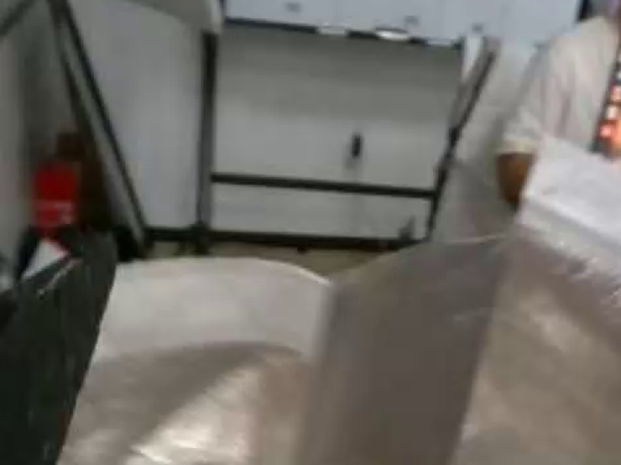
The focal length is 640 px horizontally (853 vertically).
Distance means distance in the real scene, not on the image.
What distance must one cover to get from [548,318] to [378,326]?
0.260ft

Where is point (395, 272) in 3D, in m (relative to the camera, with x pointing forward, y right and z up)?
(0.307, 0.042, -0.015)

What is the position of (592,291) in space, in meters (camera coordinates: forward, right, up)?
(0.265, 0.121, -0.019)

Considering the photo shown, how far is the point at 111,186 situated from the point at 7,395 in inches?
114.54

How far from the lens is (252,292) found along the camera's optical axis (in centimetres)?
28.8

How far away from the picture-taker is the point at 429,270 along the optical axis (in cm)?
30.1

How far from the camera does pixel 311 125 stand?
9.983ft

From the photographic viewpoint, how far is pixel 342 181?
3.16 metres

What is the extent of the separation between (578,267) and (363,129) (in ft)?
9.39

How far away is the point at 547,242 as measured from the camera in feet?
0.89

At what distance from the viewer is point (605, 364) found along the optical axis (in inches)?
10.42

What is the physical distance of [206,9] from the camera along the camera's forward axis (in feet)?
5.10

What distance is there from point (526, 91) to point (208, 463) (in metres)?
1.70

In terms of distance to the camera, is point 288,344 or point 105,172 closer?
point 288,344

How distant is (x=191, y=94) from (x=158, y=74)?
0.16m

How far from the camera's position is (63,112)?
2877mm

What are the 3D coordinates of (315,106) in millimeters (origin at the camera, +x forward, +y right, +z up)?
(3016, 26, 450)

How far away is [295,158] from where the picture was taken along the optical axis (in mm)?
3076

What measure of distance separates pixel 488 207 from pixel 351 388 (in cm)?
171.8

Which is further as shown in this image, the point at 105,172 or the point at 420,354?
the point at 105,172
